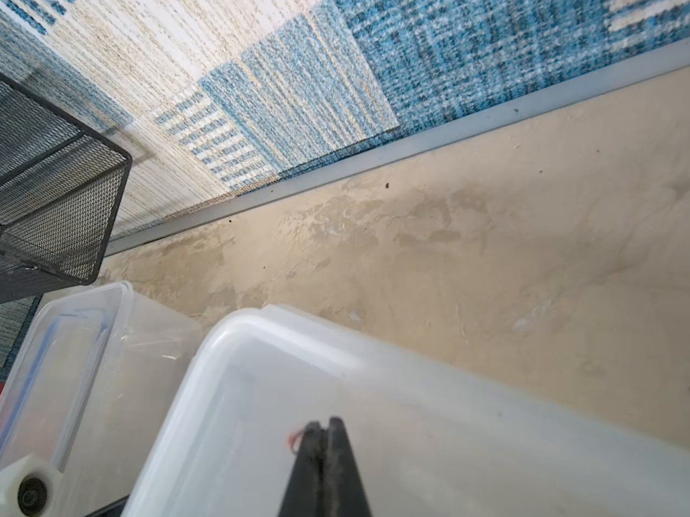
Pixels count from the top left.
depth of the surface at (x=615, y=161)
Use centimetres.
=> 21.1 cm
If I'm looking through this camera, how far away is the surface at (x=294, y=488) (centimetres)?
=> 7.4 cm
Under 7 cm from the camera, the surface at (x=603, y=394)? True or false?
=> False
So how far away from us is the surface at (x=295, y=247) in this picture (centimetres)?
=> 31.5 cm
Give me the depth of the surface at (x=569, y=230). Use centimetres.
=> 21.0 cm
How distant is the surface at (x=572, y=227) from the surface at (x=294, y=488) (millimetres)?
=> 199 mm
